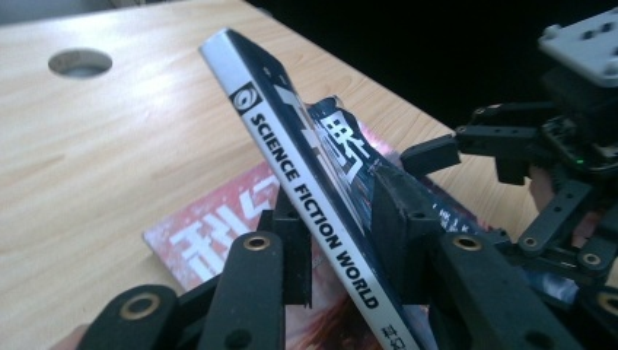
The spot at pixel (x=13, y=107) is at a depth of 24 centimetres.
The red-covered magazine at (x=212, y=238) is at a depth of 18 centimetres.
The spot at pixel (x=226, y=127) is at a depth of 28 centimetres.
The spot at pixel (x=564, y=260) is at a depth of 14 centimetres.
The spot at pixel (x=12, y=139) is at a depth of 22 centimetres.
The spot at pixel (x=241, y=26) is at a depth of 41 centimetres.
